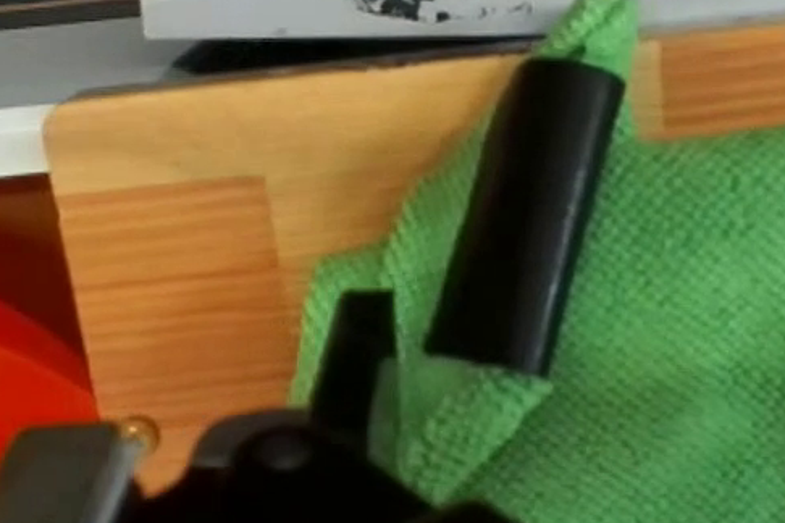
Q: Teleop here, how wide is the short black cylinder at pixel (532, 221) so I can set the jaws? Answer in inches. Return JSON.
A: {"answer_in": 0.8}
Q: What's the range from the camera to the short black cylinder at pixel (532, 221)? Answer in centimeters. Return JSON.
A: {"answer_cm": 19.3}
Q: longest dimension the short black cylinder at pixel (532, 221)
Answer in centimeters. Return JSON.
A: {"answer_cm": 5.2}
